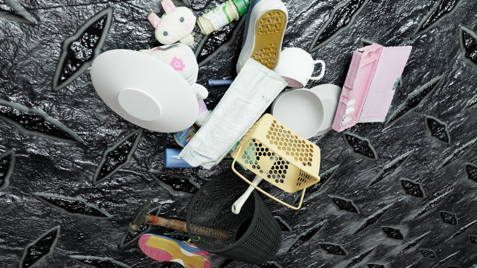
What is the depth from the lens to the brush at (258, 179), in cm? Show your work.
Edge pixels: (231, 205), (301, 205)
Real size parallel to the image plane ~ 18.2 cm
Size in pixels = 301 - 231 = 70 px
Focal length ~ 340 px
Depth = focal length * real size / size in pixels = 340 * 18.2 / 70 = 88.4 cm
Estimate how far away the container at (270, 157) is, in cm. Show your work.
Edge pixels: (233, 212), (319, 148)
Real size parallel to the image plane ~ 24.7 cm
Size in pixels = sqrt((319 - 233)**2 + (212 - 148)**2) = 107 px
Depth = focal length * real size / size in pixels = 340 * 24.7 / 107 = 78.5 cm
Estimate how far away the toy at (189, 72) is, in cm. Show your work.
Edge pixels: (141, 49), (200, 125)
Real size parallel to the image plane ~ 20.4 cm
Size in pixels = sqrt((200 - 141)**2 + (125 - 49)**2) = 96 px
Depth = focal length * real size / size in pixels = 340 * 20.4 / 96 = 72.2 cm
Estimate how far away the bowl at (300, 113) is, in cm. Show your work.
Edge pixels: (276, 97), (320, 128)
Real size parallel to the image plane ~ 13.6 cm
Size in pixels = sqrt((320 - 276)**2 + (128 - 97)**2) = 54 px
Depth = focal length * real size / size in pixels = 340 * 13.6 / 54 = 85.6 cm
